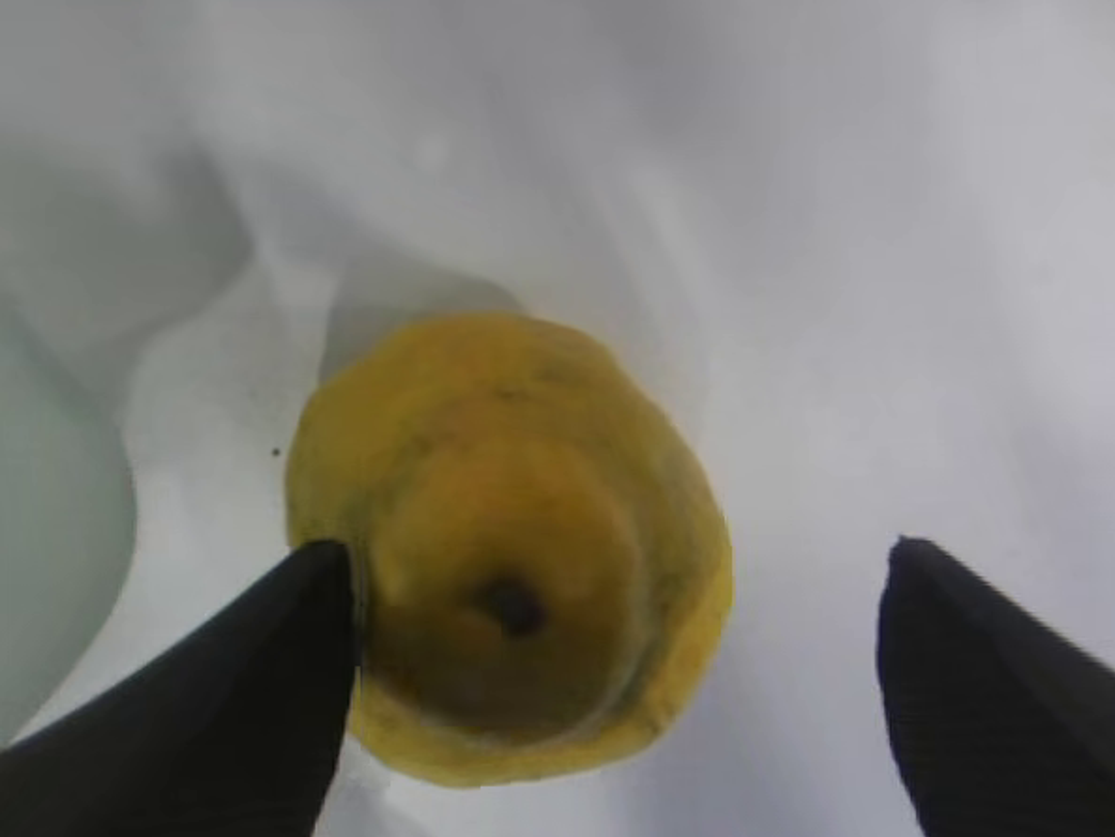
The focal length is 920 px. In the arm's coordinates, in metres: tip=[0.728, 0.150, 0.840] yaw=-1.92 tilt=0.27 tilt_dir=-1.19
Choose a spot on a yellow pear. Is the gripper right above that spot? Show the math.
Yellow pear: pixel (522, 509)
Spot straight below the gripper: (618, 608)
Offset right in the picture ≈ -0.015 m
Offset up in the picture ≈ 0.020 m
Picture right, in the arm's axes = (cos(yaw), sin(yaw)) = (cos(-1.92), sin(-1.92)) = (-0.342, -0.940)
Picture up, in the arm's axes = (-sin(yaw), cos(yaw)) = (0.940, -0.342)
Move = offset right × picture right + offset up × picture up = -0.015 × (-0.342, -0.940) + 0.020 × (0.940, -0.342) = (0.024, 0.007) m
New position = tip + move = (0.728, 0.150) + (0.024, 0.007) = (0.752, 0.157) m
Length of the move = √(0.024² + 0.007²) = 0.025 m
Lined up (within 0.02 m)? 0.025 ≥ 0.02, so no
